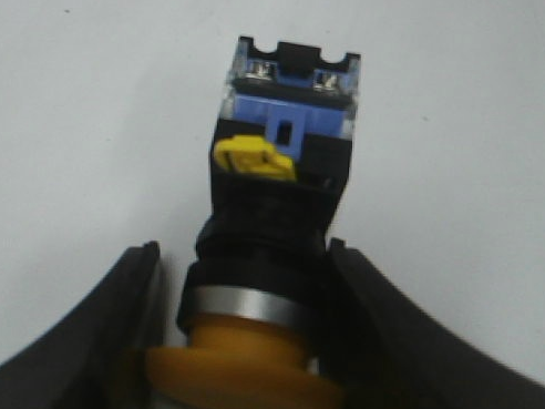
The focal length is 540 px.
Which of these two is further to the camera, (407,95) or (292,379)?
(407,95)

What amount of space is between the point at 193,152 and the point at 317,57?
0.153 ft

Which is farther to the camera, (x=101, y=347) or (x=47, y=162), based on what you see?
(x=47, y=162)

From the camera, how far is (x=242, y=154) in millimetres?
106

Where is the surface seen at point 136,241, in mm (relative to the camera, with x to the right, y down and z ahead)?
(-34, 9, 134)

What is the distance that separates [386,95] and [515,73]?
40 millimetres

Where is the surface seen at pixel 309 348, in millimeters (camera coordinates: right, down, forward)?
(7, 26, 104)

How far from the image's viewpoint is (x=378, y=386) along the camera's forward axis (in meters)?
0.086

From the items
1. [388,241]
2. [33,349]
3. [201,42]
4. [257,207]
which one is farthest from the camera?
[201,42]

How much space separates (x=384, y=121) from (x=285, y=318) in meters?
0.077

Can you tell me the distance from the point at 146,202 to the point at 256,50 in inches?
1.92

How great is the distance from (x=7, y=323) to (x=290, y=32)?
113mm

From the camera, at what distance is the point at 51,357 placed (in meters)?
0.076

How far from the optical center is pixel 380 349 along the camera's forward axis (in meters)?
0.085

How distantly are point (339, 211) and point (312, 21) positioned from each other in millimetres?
66

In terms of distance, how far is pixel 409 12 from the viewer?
0.568 feet

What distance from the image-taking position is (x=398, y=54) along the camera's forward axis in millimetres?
165

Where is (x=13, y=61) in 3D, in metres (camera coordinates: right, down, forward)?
(-0.077, -0.042, 0.155)

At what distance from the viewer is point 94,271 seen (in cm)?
13.0

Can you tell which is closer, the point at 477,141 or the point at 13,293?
the point at 13,293

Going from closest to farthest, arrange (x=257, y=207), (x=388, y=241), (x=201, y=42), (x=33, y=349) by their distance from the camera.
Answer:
(x=33, y=349) < (x=257, y=207) < (x=388, y=241) < (x=201, y=42)

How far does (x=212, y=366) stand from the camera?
0.091 meters

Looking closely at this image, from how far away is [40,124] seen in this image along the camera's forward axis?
14.7cm
